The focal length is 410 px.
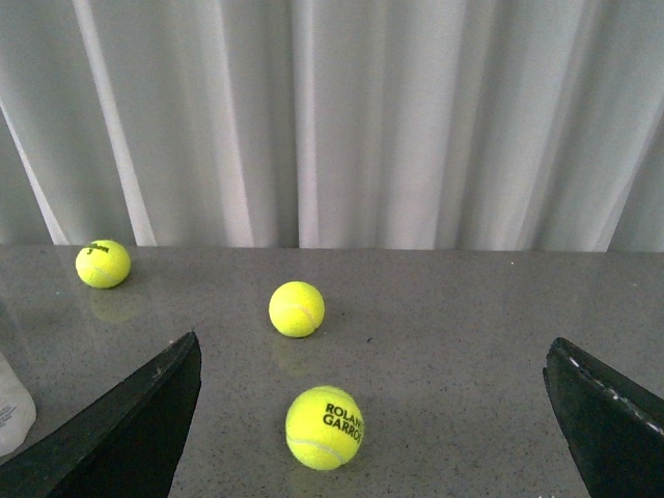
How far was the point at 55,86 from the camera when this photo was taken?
0.596 metres

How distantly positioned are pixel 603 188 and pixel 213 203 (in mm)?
646

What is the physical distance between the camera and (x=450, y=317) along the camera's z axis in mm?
549

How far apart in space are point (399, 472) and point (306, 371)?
0.485 ft

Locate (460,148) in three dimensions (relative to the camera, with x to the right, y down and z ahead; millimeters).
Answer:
(201, -165, 648)

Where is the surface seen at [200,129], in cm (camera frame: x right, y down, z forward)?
(-20.4, -19.3, 63.7)

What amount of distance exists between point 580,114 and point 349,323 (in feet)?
1.569

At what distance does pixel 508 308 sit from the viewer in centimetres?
57.0

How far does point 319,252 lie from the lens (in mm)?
707

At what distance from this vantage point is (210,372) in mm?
460

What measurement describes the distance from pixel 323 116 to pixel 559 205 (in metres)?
0.445

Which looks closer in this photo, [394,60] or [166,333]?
[166,333]

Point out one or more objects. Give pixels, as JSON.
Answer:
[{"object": "can", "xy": [11, 416]}]

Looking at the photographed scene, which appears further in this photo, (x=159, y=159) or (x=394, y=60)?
(x=159, y=159)

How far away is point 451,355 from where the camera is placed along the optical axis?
1.602 ft

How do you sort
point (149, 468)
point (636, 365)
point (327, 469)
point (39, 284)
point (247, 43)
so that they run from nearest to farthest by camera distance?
point (149, 468)
point (327, 469)
point (636, 365)
point (247, 43)
point (39, 284)

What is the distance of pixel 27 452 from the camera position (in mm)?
63

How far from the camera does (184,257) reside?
2.247 ft
